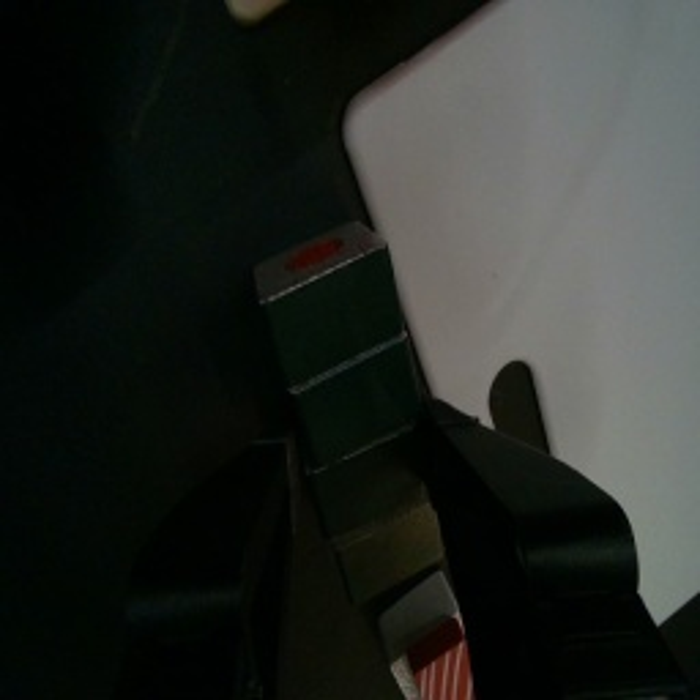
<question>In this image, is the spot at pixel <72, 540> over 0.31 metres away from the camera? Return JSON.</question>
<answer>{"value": false}</answer>
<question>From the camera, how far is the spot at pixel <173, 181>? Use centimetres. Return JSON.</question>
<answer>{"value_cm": 12.1}</answer>
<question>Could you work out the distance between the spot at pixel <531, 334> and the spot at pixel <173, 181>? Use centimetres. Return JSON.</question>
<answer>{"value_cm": 13.0}</answer>
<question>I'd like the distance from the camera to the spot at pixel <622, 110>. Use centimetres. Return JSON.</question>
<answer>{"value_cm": 14.8}</answer>
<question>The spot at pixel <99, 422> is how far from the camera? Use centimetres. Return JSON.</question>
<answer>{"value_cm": 13.6}</answer>
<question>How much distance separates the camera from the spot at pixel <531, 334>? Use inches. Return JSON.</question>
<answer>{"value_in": 6.4}</answer>
